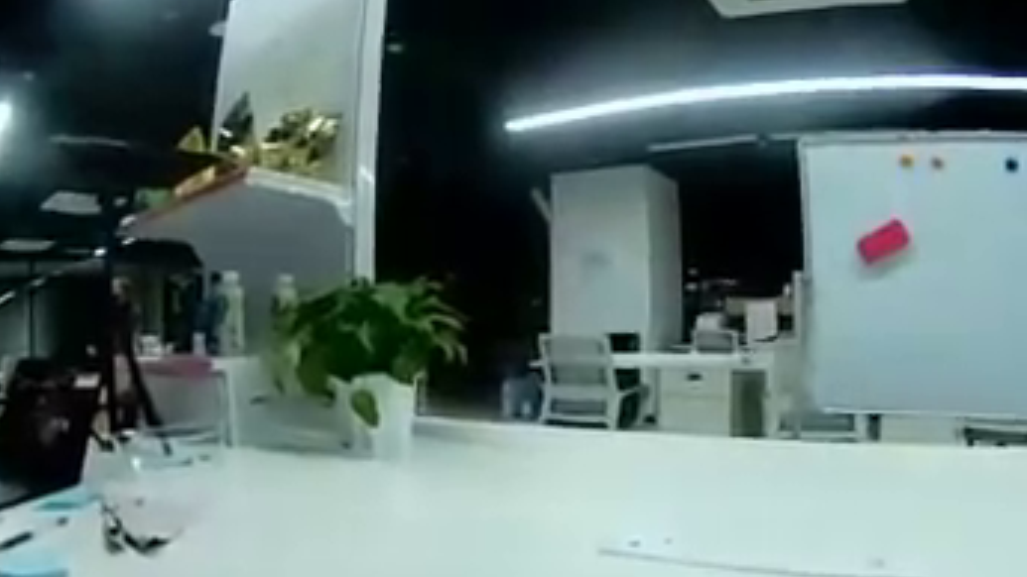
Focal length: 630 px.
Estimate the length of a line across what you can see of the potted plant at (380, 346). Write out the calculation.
Actual size ≈ 28.0 cm
Opposite edges: (327, 397), (439, 291)
Apparent size = √((439 - 327)² + (397 - 291)²) = 154 px
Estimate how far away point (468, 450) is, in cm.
108.6
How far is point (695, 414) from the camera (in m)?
3.248
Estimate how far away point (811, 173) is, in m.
1.228
